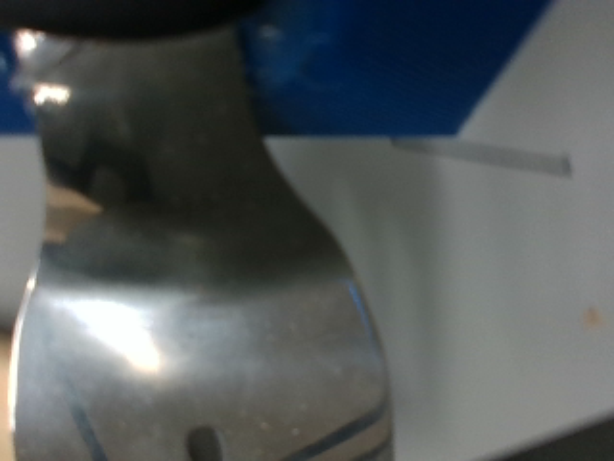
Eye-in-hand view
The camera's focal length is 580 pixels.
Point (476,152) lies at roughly 13.6 cm from the camera.
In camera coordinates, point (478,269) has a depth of 15.0 cm.
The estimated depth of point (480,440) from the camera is 17.8 cm.
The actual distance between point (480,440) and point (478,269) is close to 6.0 cm.
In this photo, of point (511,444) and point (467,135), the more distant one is point (511,444).
